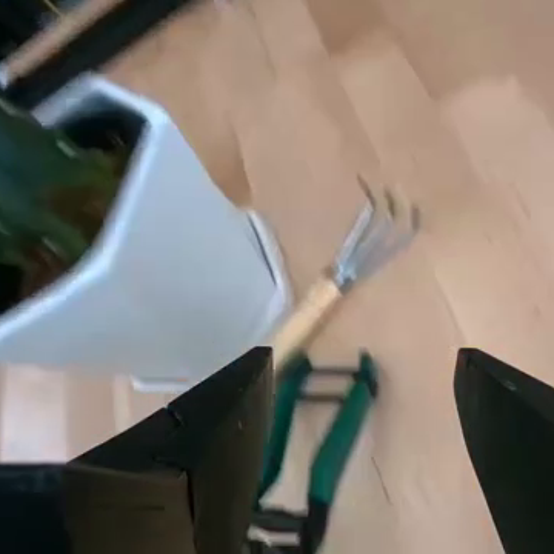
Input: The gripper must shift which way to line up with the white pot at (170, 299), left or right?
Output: left
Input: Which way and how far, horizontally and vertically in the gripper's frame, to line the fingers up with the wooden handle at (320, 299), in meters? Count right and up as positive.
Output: (-0.009, -0.054)
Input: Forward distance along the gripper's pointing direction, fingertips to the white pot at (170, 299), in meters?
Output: 0.111
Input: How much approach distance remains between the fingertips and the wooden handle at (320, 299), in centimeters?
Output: 17.5
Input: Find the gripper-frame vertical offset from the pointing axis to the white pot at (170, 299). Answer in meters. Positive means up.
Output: -0.028
